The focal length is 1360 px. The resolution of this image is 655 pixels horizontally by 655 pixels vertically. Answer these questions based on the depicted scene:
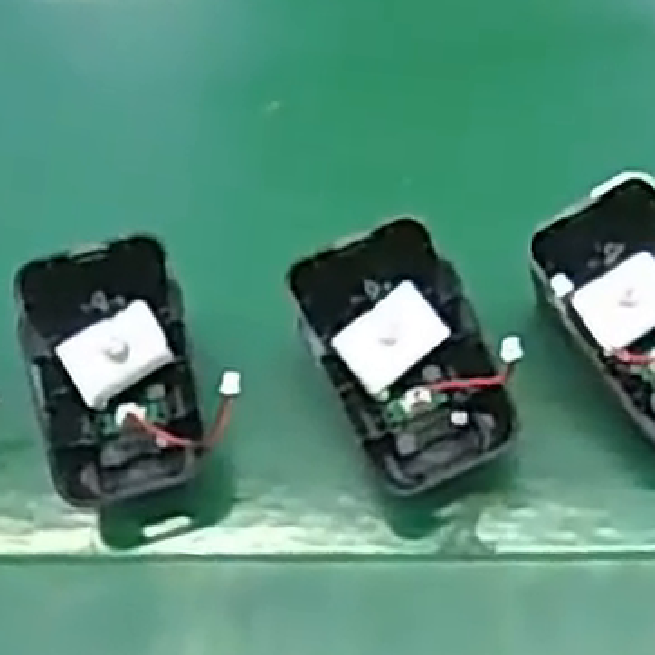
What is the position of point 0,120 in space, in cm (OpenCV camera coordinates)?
(-26.0, -16.5, 107.9)

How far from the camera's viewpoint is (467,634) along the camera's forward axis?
34.7 centimetres

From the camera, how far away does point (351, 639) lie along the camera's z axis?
1.148 feet

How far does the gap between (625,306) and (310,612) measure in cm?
11.8

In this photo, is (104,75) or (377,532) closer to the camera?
(377,532)

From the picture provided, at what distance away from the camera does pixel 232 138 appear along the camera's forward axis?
3.400 feet

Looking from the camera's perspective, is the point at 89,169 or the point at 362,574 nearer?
the point at 362,574

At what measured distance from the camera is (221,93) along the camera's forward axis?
1.038 metres

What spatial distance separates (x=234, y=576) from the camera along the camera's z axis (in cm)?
36.4

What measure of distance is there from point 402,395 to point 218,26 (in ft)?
2.274

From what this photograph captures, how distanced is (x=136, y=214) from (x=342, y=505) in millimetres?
713

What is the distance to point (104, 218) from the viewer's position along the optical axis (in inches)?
42.10

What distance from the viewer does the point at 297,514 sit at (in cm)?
38.3

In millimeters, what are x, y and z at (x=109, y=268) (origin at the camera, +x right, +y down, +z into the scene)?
(-61, -17, 382)

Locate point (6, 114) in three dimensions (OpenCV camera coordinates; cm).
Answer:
(-25.6, -16.9, 107.8)

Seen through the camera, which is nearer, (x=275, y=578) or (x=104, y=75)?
(x=275, y=578)

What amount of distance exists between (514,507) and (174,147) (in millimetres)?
751

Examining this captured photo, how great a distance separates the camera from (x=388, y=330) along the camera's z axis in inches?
15.06

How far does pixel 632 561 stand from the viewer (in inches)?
14.05

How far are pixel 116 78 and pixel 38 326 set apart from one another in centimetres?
71.7

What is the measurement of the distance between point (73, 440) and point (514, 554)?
0.121 metres
